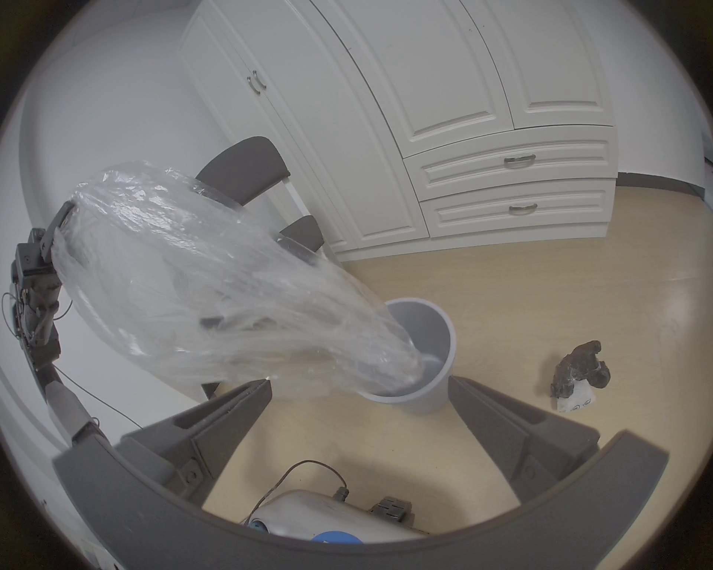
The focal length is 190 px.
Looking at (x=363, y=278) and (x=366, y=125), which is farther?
(x=363, y=278)

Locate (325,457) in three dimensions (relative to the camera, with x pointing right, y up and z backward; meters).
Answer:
(-0.090, -0.497, -0.437)

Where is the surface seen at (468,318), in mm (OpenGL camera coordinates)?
(359, -106, -558)

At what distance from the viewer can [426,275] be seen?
79.3 centimetres

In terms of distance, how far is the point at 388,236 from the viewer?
927 mm

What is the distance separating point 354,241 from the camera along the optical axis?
104.3cm

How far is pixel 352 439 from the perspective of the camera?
17.82 inches

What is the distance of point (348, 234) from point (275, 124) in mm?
649

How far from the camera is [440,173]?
0.60 meters

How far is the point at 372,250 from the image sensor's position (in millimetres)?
1047

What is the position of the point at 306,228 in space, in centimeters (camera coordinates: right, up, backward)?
(-13.6, 15.4, -50.2)

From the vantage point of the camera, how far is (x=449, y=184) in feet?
2.02

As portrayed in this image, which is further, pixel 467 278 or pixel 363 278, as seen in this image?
pixel 363 278

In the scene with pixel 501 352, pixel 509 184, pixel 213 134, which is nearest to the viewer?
pixel 501 352

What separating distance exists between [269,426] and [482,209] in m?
1.16

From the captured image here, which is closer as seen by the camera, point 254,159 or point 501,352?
point 501,352

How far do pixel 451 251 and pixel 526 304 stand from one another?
0.42 meters

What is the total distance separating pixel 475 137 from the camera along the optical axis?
45.9 centimetres

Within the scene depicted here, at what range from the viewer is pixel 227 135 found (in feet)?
2.51

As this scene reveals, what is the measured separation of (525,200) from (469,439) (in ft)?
2.53

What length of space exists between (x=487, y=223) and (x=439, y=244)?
0.23 m

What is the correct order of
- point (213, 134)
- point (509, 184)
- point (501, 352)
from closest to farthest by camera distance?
point (501, 352) < point (509, 184) < point (213, 134)

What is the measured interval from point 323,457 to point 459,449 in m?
0.37
